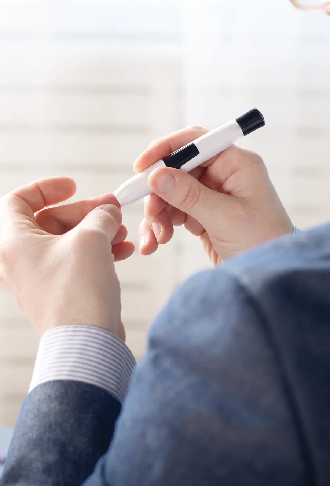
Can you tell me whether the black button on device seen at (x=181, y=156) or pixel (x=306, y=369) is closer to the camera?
pixel (x=306, y=369)
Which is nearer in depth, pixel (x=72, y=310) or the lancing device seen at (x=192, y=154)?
pixel (x=72, y=310)
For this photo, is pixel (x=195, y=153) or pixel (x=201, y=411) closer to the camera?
pixel (x=201, y=411)
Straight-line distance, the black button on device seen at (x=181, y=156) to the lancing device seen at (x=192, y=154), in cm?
about 0.8 cm
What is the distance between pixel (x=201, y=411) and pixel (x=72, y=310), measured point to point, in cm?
about 12.1 cm
